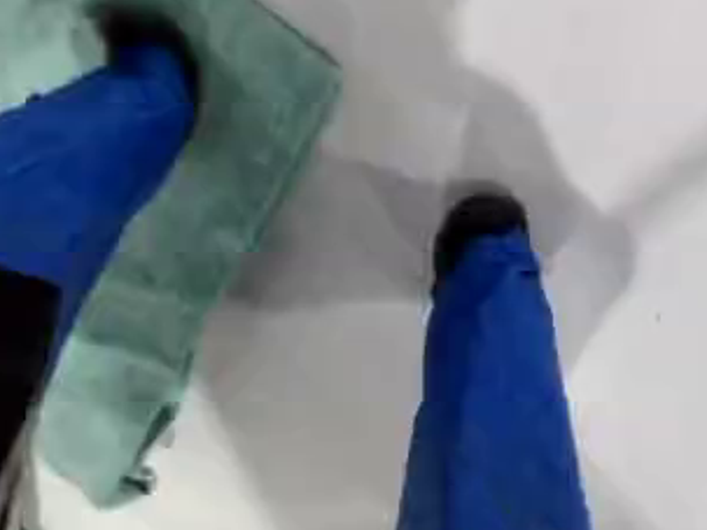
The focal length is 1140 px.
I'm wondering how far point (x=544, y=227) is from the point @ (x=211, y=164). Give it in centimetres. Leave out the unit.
5.6
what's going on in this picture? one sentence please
two blue gripper fingers with black tips reach over a white surface, with one of them over a piece of green cloth.
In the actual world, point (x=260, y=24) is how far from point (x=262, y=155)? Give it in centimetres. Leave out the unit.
2.1
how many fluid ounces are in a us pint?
16 fluid ounces
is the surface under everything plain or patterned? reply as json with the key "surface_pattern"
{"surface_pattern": "plain"}
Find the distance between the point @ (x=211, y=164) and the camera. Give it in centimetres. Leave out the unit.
19.1
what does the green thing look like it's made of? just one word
fabric
